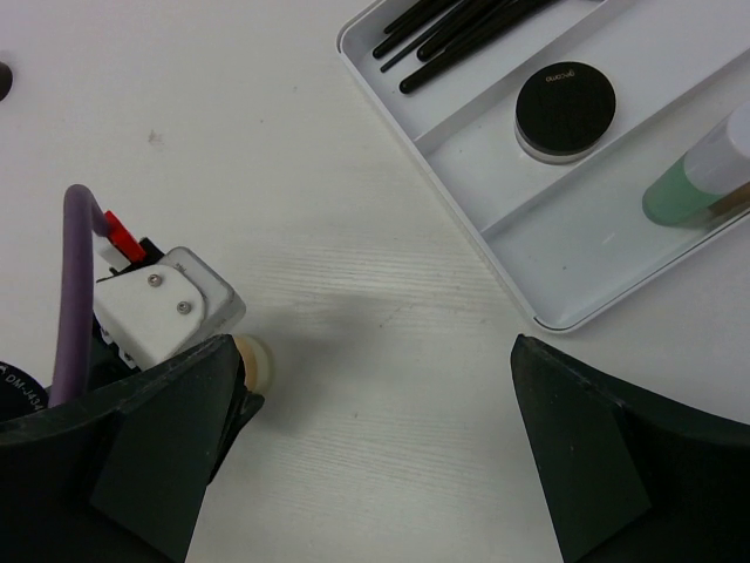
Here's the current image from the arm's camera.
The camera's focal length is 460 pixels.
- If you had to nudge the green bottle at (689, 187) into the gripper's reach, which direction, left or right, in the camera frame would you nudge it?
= left
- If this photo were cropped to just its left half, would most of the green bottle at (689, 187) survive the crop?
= no
